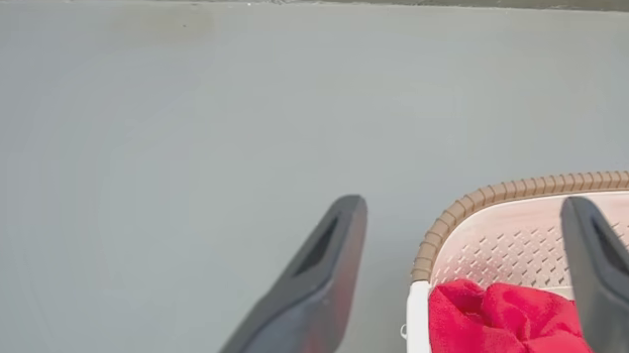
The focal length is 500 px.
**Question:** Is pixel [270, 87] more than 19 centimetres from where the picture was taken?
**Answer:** Yes

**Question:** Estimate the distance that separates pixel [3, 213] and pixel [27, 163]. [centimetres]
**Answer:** 4.2 centimetres

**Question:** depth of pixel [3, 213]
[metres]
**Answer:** 0.408 metres

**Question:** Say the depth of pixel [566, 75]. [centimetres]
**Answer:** 47.7 centimetres

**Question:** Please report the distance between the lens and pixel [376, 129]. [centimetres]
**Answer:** 44.4 centimetres

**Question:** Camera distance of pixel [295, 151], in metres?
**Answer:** 0.432 metres

